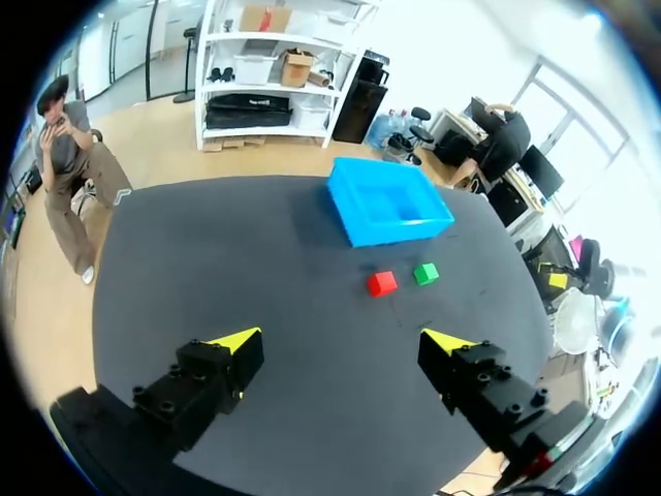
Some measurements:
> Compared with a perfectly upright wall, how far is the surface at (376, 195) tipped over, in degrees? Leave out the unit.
86
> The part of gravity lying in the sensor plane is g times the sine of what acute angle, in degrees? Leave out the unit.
37
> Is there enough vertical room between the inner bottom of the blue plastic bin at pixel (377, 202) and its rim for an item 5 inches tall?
Nope
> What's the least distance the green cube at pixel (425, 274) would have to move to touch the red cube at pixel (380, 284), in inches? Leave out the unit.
3
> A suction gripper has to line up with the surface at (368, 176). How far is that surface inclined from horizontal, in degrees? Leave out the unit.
83
